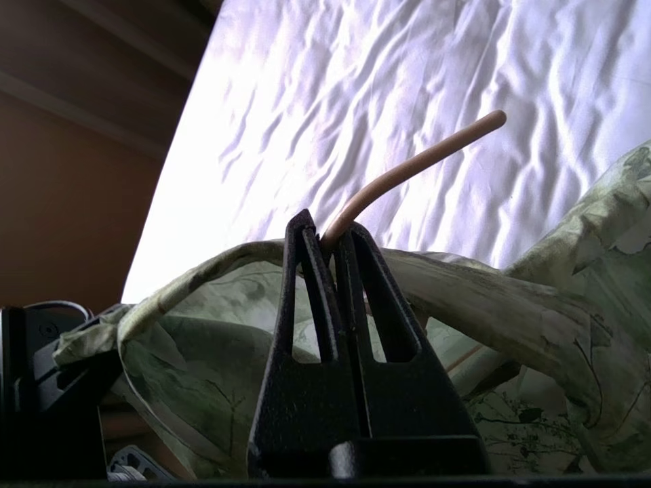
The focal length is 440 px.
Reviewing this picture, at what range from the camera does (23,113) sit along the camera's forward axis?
131.5cm

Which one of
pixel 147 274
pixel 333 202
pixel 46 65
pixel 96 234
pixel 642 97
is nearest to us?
pixel 642 97

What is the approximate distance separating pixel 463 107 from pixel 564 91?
104 millimetres

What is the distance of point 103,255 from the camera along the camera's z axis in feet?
5.314

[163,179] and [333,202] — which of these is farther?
[163,179]

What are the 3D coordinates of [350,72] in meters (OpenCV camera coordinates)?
(0.034, -0.247, 0.628)

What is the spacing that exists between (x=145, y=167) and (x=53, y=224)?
388mm

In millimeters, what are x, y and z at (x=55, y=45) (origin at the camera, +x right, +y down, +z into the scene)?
(-848, -624, 1307)

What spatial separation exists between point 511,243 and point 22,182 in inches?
59.65

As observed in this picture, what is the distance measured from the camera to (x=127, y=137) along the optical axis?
5.141ft

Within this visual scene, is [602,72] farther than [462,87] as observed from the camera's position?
No

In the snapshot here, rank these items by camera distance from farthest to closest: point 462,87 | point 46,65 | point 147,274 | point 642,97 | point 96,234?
point 96,234 → point 46,65 → point 147,274 → point 462,87 → point 642,97

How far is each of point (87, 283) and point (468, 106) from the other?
1567mm

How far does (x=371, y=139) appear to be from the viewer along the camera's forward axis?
585 mm

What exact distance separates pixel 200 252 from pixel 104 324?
51.3cm

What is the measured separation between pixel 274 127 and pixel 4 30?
3.617 ft

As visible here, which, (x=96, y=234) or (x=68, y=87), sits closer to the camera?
(x=68, y=87)

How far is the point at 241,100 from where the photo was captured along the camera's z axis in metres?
0.745

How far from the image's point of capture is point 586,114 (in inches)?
17.72

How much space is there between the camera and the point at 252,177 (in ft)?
2.269

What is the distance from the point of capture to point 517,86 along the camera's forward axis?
0.495 m

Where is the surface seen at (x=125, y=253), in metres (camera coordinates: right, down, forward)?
(-0.798, 0.039, 1.680)

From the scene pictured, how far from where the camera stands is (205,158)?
29.91 inches
